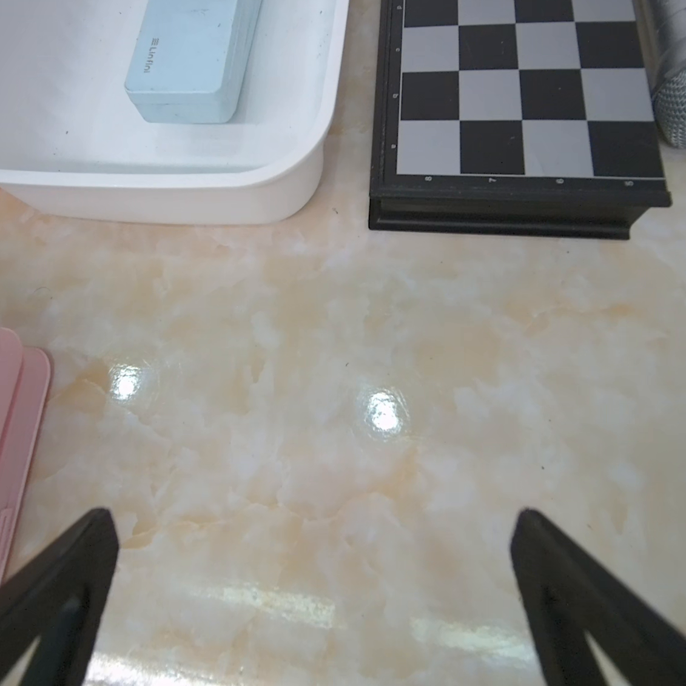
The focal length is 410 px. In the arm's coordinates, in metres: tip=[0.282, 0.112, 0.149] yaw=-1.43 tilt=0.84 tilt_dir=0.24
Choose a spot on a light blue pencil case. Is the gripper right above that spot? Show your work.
Light blue pencil case: pixel (188, 65)
Going straight down, the gripper lands at: (346, 505)
Gap right in the image ≈ -0.092 m
Gap up in the image ≈ 0.240 m
Image right, in the arm's axes = (cos(yaw), sin(yaw)) = (cos(-1.43), sin(-1.43)) = (0.140, -0.990)
Image up, in the arm's axes = (-sin(yaw), cos(yaw)) = (0.990, 0.140)
Move = gap right × image right + gap up × image up = -0.092 × (0.140, -0.990) + 0.240 × (0.990, 0.140) = (0.225, 0.125) m
Goal = tip + move = (0.282, 0.112) + (0.225, 0.125) = (0.507, 0.237) m
Distance to move = √(0.225² + 0.125²) = 0.257 m
Lined up (within 0.02 m)? 0.257 ≥ 0.02, so no
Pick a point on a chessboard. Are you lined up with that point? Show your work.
Chessboard: pixel (516, 141)
Going straight down, the gripper lands at: (346, 505)
Gap right in the image ≈ 0.105 m
Gap up in the image ≈ 0.186 m
Image right, in the arm's axes = (cos(yaw), sin(yaw)) = (cos(-1.43), sin(-1.43)) = (0.140, -0.990)
Image up, in the arm's axes = (-sin(yaw), cos(yaw)) = (0.990, 0.140)
Move = gap right × image right + gap up × image up = 0.105 × (0.140, -0.990) + 0.186 × (0.990, 0.140) = (0.199, -0.078) m
Goal = tip + move = (0.282, 0.112) + (0.199, -0.078) = (0.481, 0.034) m
Distance to move = √(0.199² + (-0.078)²) = 0.214 m
Lined up (within 0.02 m)? 0.214 ≥ 0.02, so no
